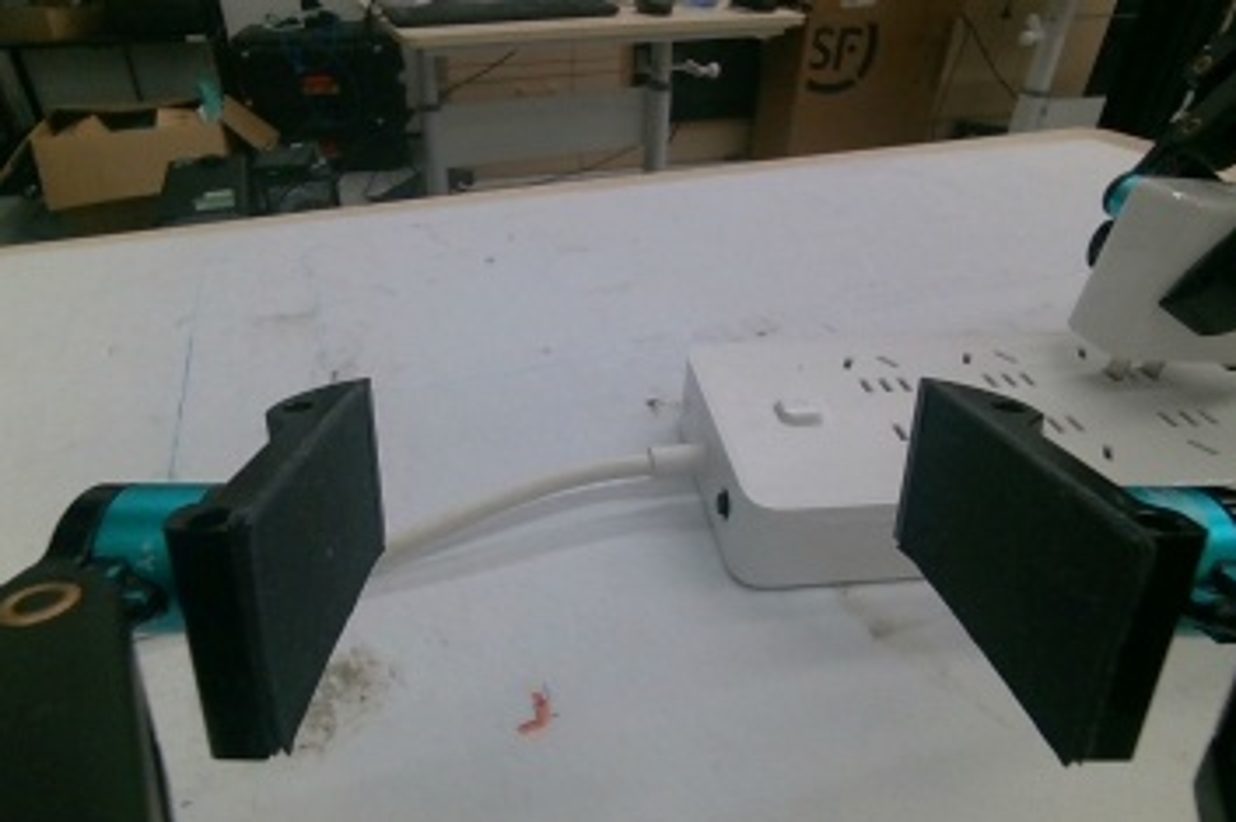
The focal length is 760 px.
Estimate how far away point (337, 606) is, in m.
0.089
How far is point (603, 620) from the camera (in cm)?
20.3
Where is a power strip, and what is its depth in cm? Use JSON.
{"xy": [800, 411], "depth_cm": 22.6}
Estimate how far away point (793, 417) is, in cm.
22.5
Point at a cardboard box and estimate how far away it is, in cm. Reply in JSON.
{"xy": [849, 78], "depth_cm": 246.2}
